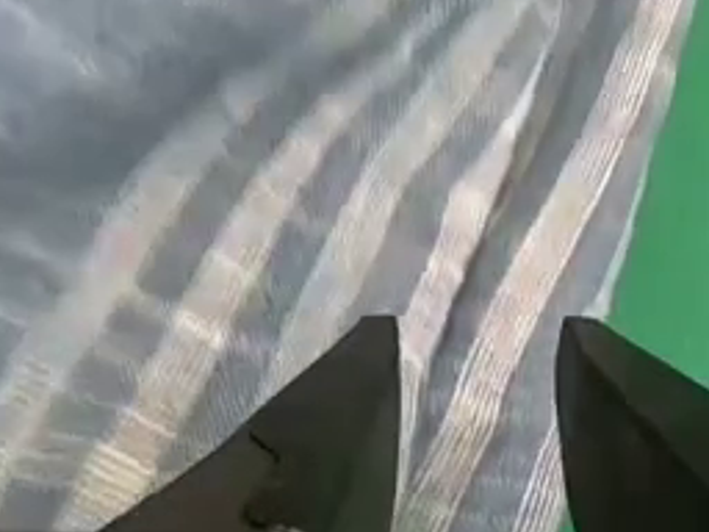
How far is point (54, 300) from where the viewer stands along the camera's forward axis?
0.140 metres

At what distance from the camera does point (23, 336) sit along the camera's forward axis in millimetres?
139

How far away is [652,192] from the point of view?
0.196 metres

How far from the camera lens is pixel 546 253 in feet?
0.534

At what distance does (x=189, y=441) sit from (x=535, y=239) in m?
0.070

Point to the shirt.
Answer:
(29, 112)

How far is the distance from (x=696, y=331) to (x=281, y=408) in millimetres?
131

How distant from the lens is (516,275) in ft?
0.524

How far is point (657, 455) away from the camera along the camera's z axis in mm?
74

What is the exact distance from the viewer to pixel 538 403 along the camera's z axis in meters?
0.154

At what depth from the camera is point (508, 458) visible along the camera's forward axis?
0.150 meters

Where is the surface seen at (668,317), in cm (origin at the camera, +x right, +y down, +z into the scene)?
(6.5, 1.0, 18.6)

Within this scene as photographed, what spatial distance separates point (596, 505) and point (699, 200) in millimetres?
125

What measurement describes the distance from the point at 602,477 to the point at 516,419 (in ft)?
0.214

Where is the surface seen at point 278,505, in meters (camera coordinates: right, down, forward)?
(-0.005, 0.016, 0.063)
